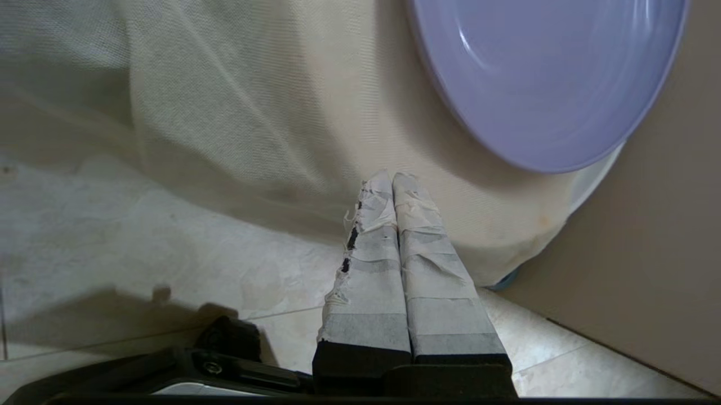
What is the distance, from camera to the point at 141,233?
0.545 m

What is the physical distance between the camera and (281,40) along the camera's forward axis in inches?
4.99

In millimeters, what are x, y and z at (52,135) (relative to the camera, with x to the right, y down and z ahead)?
(-402, -93, 470)

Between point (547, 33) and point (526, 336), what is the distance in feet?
3.595

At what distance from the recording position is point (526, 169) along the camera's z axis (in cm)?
17.8

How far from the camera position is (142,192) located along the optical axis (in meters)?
0.529

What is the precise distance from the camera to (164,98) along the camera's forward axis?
132mm

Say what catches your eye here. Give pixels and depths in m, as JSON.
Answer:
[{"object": "plate", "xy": [541, 79], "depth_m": 0.194}, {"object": "draped white cloth", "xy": [226, 112], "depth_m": 0.139}]

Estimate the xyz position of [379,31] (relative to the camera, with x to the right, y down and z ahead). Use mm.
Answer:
(7, -69, 142)

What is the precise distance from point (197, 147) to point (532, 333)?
1.200 m

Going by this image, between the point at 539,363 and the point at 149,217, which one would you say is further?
the point at 539,363

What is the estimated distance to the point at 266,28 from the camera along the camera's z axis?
0.409 feet

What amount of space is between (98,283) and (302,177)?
53.2 centimetres

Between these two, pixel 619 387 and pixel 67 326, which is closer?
pixel 67 326

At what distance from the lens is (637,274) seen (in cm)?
21.0

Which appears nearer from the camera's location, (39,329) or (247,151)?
(247,151)

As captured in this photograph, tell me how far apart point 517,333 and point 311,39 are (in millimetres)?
1131

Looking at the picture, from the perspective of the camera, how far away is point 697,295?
0.615ft
